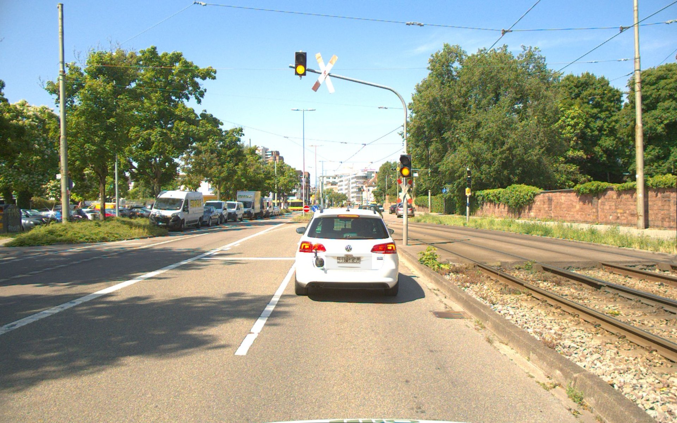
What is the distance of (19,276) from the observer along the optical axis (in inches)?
520

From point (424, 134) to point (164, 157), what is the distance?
3151 centimetres

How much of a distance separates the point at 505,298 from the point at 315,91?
477 inches

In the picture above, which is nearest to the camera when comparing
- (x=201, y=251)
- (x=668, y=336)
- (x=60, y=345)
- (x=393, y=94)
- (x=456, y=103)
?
(x=60, y=345)

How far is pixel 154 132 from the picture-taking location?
133 ft

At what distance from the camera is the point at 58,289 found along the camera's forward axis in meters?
10.5

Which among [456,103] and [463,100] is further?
[463,100]

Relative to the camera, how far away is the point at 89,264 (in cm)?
1552

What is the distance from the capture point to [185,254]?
17733 millimetres

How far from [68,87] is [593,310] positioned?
2826cm

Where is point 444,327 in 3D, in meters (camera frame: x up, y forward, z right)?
(-1.47, 7.33, 1.29)

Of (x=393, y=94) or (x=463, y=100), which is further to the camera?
(x=463, y=100)

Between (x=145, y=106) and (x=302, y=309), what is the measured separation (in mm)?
26948

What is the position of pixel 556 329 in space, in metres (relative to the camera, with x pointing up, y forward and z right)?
(-1.41, 6.98, 2.60)

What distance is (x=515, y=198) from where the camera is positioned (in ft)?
148

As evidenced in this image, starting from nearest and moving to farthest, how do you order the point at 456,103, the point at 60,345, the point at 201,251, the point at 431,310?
the point at 60,345, the point at 431,310, the point at 201,251, the point at 456,103

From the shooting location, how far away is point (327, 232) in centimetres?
901

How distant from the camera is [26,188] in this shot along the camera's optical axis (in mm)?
63790

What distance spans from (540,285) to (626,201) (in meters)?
20.9

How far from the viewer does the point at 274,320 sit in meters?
7.65

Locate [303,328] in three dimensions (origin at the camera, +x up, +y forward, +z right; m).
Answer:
(-1.48, 7.31, -0.52)

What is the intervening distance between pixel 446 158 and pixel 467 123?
4567 mm

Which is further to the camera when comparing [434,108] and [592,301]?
[434,108]
